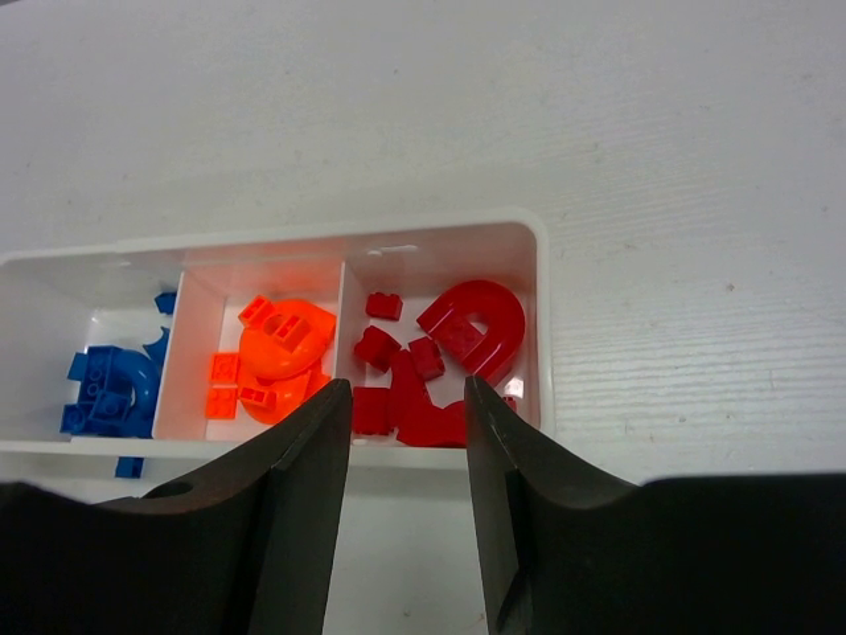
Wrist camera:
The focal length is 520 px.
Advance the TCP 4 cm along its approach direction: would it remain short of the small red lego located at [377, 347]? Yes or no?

Yes.

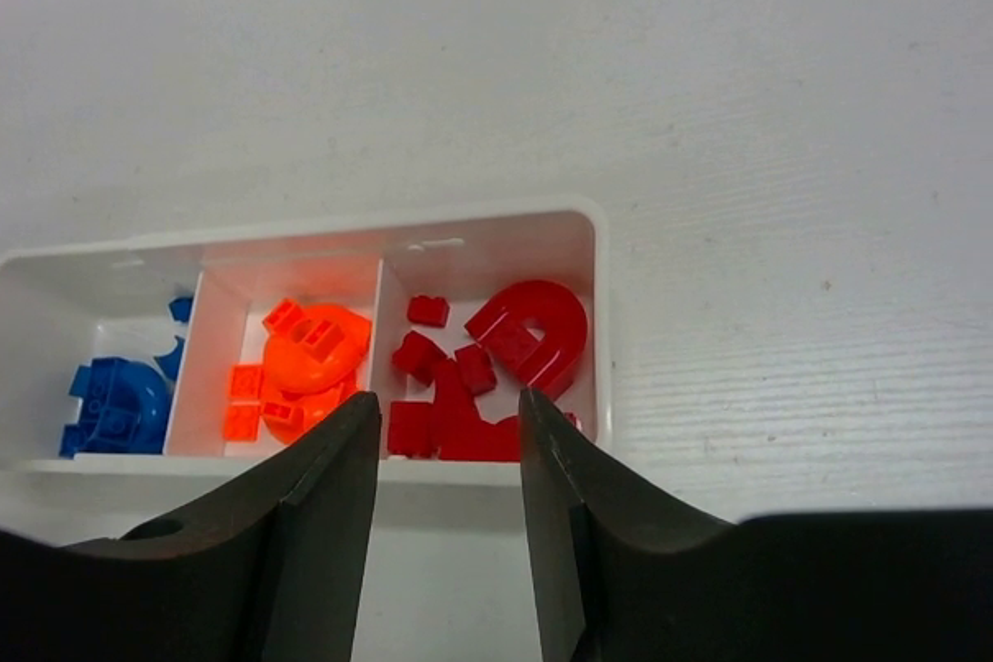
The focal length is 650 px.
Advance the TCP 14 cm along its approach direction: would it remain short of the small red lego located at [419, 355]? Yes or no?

No.

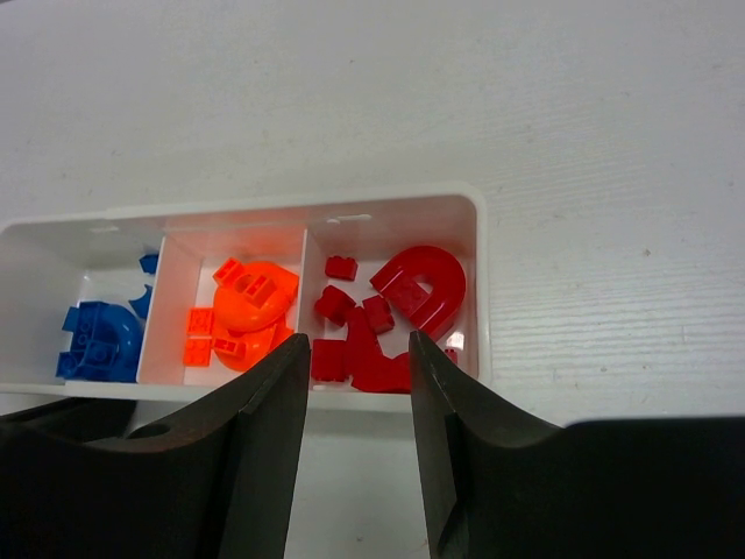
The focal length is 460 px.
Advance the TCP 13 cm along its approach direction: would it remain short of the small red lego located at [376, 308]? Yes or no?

No.

